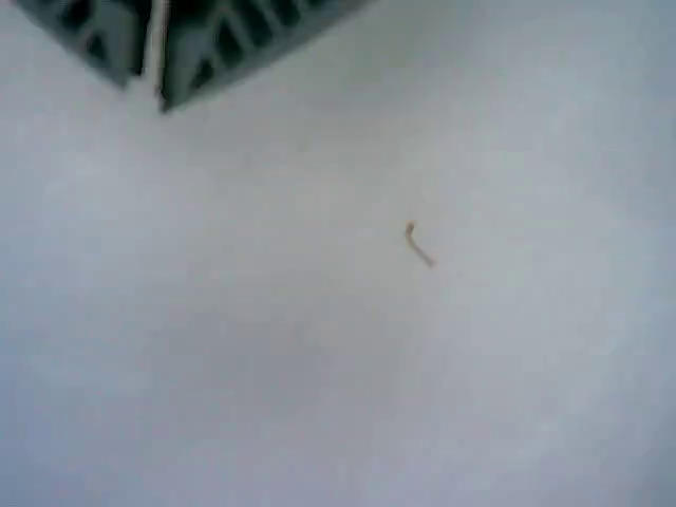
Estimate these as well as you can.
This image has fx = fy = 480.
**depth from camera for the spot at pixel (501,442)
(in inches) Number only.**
6.3

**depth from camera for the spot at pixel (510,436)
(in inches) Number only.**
6.3

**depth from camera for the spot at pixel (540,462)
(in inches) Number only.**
6.2

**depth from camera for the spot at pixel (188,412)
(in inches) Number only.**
6.8

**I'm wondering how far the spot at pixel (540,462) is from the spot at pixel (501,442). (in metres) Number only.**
0.013

